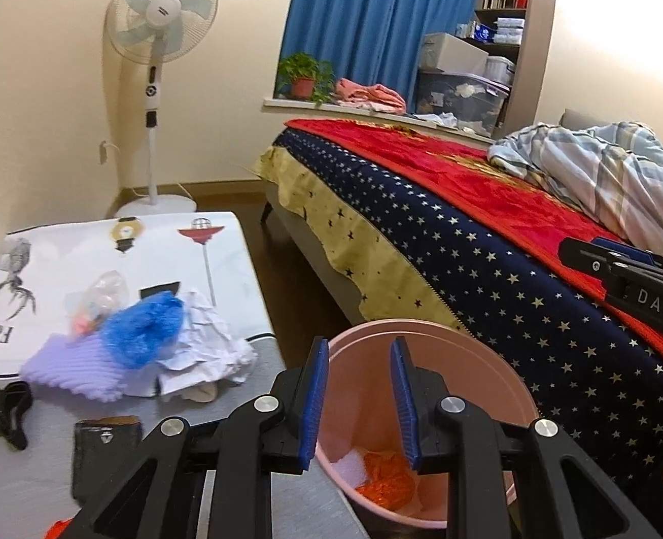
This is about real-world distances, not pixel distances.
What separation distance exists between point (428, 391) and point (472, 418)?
0.018 meters

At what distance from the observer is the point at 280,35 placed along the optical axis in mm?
1187

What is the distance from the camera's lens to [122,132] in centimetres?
111.6

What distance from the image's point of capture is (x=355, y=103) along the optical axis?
1.610 meters

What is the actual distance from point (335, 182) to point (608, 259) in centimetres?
58.0

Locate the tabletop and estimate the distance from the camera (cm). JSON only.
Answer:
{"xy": [107, 261], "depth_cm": 37.6}

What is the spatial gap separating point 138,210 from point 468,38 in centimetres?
276.4

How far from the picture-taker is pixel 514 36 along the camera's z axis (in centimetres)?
168.8

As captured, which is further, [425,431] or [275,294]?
[275,294]

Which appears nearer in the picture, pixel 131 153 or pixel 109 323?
pixel 109 323

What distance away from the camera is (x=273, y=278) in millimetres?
1038

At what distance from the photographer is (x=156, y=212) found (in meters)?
1.151

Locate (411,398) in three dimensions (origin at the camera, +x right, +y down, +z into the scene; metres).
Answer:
(0.021, 0.034, 0.077)

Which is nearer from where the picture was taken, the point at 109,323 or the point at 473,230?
the point at 109,323

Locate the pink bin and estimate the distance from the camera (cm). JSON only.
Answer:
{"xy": [482, 363], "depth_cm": 33.7}

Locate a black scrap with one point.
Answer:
(3,401)

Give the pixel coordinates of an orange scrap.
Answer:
[56, 533]

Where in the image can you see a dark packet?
[104, 454]

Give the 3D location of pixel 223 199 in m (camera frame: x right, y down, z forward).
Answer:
(-0.544, -0.349, 1.481)

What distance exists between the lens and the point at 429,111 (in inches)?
86.25

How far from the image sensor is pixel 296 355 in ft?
2.566

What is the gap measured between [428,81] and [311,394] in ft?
8.630

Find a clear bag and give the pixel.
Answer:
(97, 297)
